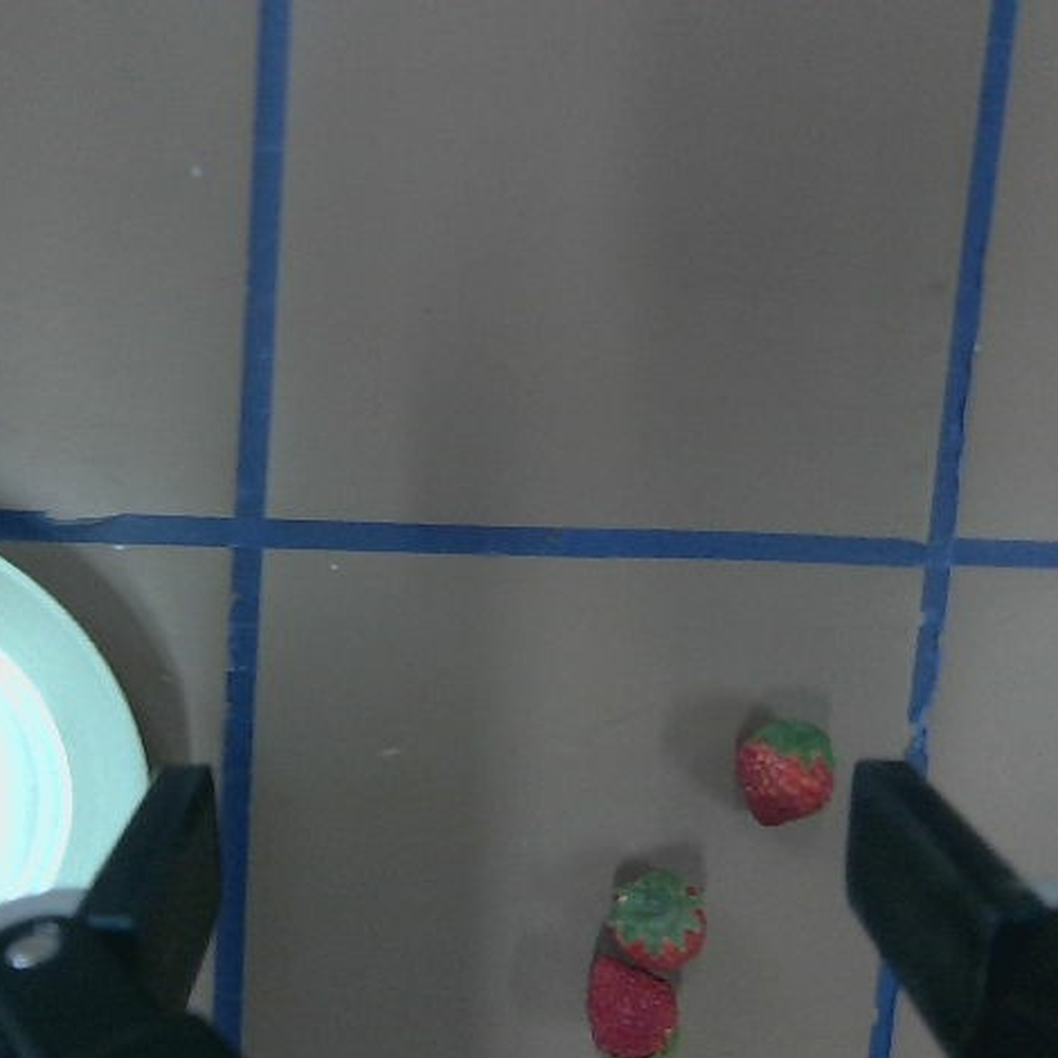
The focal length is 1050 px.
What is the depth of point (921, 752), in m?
0.378
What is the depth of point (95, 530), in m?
0.336
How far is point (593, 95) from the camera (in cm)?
33.6
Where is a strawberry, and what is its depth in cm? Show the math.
Pixel: (784, 759)
Edges: (772, 722), (803, 816)
Span in the image = sqrt((803 - 772)**2 + (816 - 722)**2) = 99 px
Real span ~ 3.2 cm
Distance = focal length * real span / span in the image = 1050 * 3.2 / 99 = 33.9 cm
